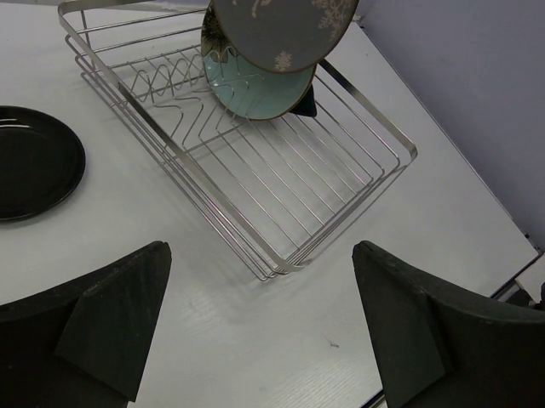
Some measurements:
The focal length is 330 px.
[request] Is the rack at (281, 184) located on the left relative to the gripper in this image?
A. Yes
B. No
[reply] B.
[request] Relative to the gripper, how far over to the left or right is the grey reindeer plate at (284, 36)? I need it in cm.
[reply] Right: 1.9 cm.
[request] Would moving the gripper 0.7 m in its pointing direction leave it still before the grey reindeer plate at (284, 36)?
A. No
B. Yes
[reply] A.
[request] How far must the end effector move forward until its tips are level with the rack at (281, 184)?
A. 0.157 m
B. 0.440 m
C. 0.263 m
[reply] C.
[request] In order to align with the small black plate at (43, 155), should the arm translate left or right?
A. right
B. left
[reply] B.
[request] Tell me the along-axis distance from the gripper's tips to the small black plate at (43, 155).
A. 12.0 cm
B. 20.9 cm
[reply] B.
